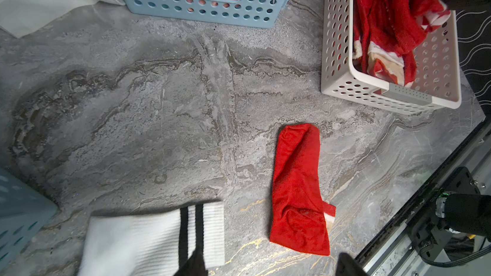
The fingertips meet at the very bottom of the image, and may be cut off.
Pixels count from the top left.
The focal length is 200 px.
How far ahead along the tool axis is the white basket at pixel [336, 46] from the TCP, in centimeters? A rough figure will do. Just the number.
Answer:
26
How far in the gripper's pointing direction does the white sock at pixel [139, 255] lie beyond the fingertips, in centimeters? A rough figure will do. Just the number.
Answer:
8
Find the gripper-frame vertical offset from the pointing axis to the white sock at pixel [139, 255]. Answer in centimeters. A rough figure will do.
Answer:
down 10
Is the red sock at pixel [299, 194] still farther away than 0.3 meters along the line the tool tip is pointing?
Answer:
no
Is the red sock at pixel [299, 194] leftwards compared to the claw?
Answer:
no
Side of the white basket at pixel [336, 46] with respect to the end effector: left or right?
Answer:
right
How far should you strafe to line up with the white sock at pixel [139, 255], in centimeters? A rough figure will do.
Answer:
left 14
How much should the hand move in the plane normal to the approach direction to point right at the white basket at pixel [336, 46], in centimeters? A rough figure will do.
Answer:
right 9 and up 9
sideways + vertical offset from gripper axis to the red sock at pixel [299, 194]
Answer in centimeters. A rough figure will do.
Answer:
right 4 and down 8
